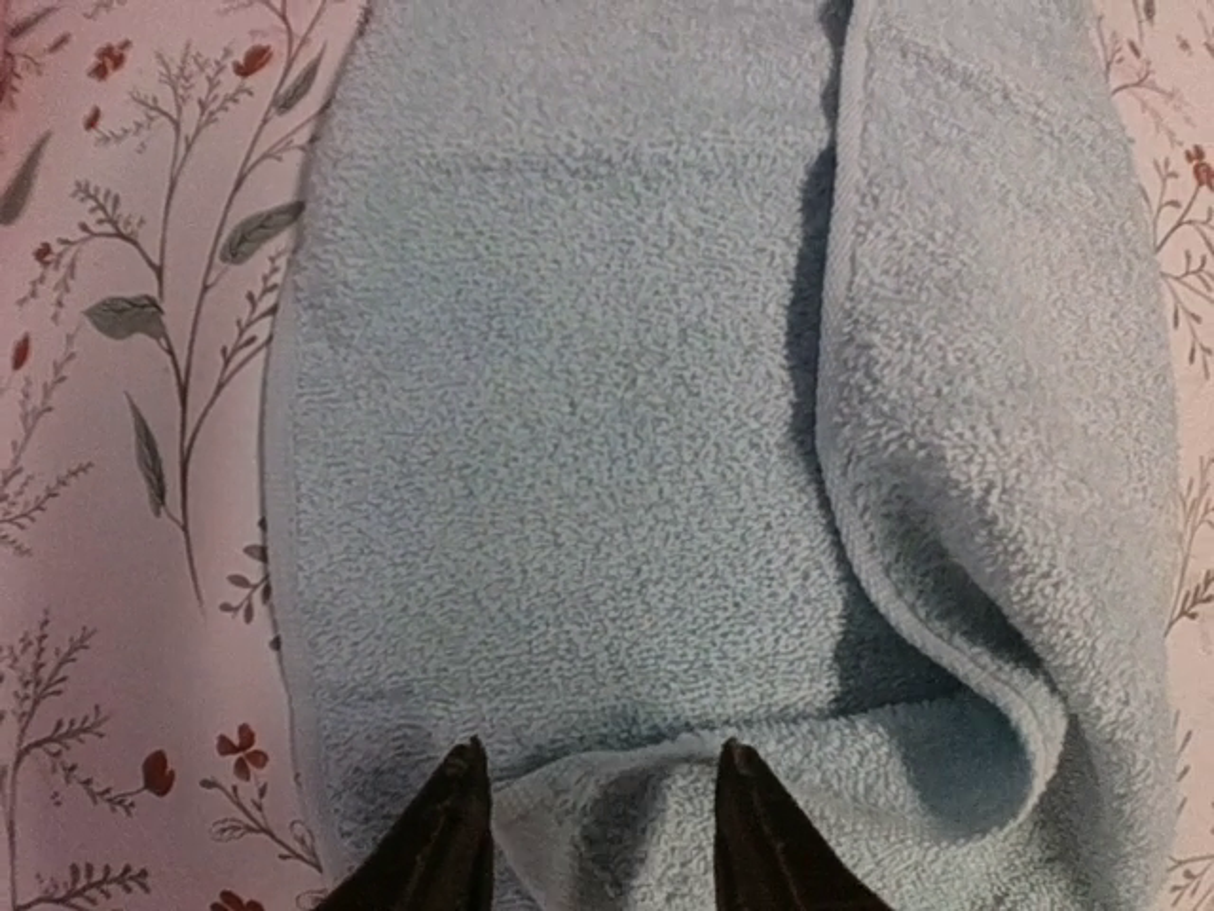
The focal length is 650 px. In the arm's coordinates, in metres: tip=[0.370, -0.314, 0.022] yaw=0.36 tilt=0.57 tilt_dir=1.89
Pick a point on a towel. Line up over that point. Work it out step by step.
Towel: pixel (717, 390)
Where the gripper would land: (601, 743)
Error right in the image ≈ 0.022 m
Error up in the image ≈ 0.065 m
Image right, in the arm's axes = (cos(yaw), sin(yaw)) = (cos(0.36), sin(0.36)) = (0.936, 0.352)
Image up, in the arm's axes = (-sin(yaw), cos(yaw)) = (-0.352, 0.936)
Move = error right × image right + error up × image up = 0.022 × (0.936, 0.352) + 0.065 × (-0.352, 0.936) = (-0.002, 0.069) m
Goal = tip + move = (0.370, -0.314) + (-0.002, 0.069) = (0.368, -0.245) m
Distance to move = √((-0.002)² + 0.069²) = 0.069 m
Lined up before the move (within 0.02 m)? 0.069 ≥ 0.02, so no
